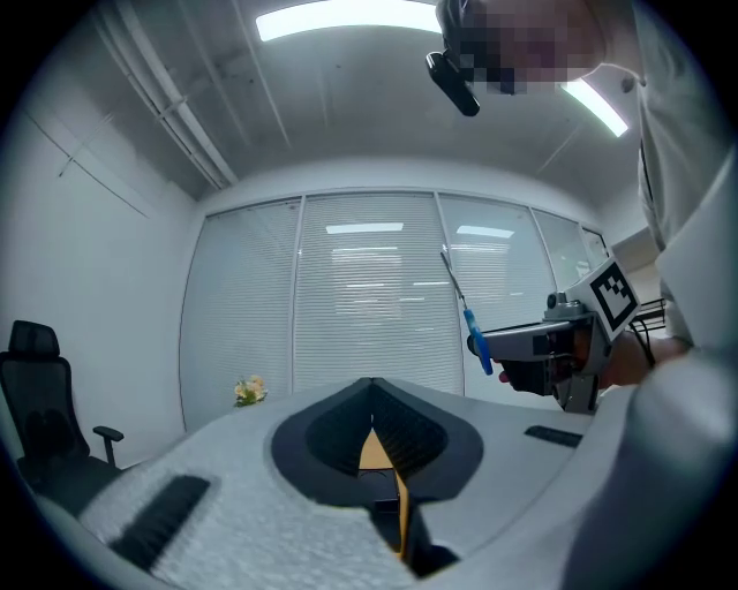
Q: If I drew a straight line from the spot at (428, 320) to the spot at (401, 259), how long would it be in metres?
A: around 0.443 m
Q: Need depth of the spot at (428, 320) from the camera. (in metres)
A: around 1.064 m
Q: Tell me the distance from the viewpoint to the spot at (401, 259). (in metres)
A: around 1.161 m
